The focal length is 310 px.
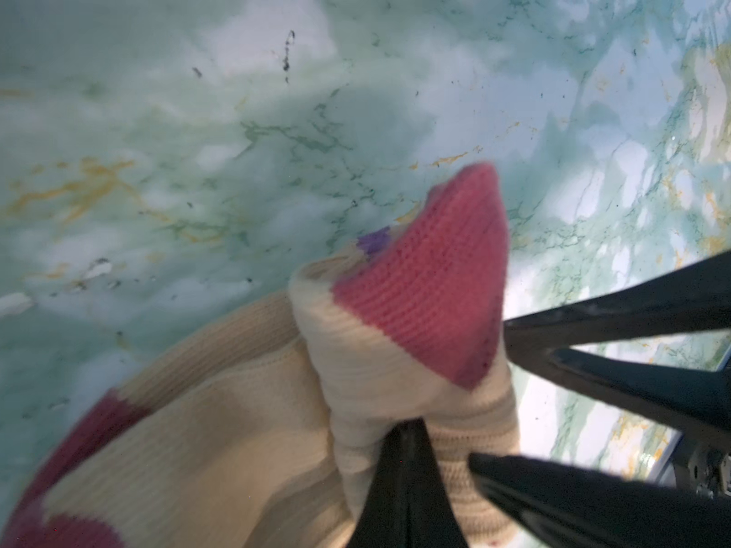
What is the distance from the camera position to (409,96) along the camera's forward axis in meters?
0.109

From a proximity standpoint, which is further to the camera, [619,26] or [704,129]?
[704,129]

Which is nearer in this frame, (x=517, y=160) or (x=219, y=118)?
(x=219, y=118)

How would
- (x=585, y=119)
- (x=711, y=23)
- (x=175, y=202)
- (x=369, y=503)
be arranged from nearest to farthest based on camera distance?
(x=369, y=503)
(x=175, y=202)
(x=585, y=119)
(x=711, y=23)

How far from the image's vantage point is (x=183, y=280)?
89 millimetres

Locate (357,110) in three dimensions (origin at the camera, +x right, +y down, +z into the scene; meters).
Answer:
(-0.002, -0.052, 0.103)

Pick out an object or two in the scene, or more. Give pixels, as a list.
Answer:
- socks [421, 308]

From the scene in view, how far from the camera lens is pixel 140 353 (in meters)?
0.087

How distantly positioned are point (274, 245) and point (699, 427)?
12.7 cm

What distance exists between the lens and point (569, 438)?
0.161 m

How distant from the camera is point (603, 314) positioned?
69 mm

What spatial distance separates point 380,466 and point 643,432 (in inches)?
9.10

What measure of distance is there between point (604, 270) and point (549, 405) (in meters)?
0.081

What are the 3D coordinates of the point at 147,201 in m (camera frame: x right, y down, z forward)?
(-0.054, -0.018, 0.085)

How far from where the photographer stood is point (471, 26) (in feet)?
0.386

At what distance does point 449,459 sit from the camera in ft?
0.277

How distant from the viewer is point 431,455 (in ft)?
0.254
